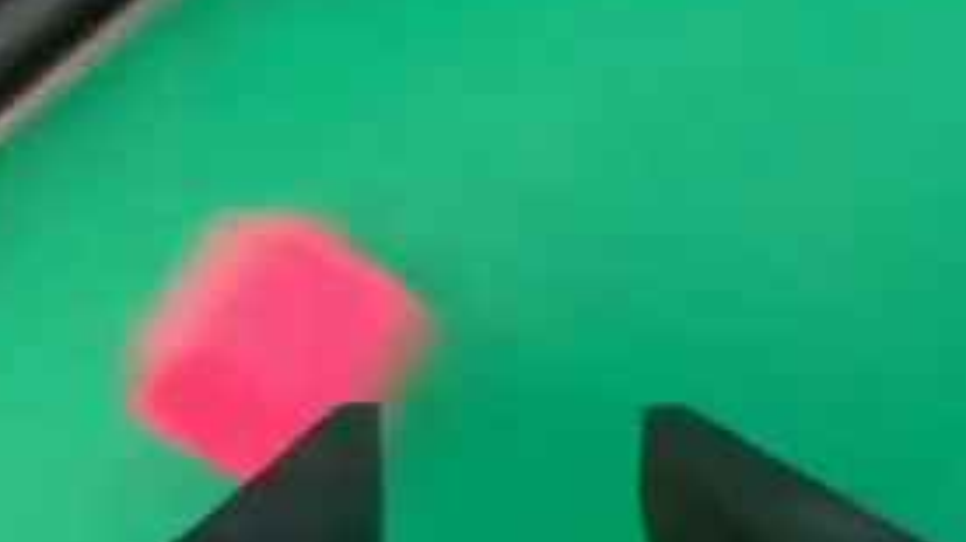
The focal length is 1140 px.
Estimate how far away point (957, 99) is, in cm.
20.1
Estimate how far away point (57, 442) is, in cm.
21.0
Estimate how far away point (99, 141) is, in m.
0.22
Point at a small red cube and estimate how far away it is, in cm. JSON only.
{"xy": [285, 333], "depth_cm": 18.1}
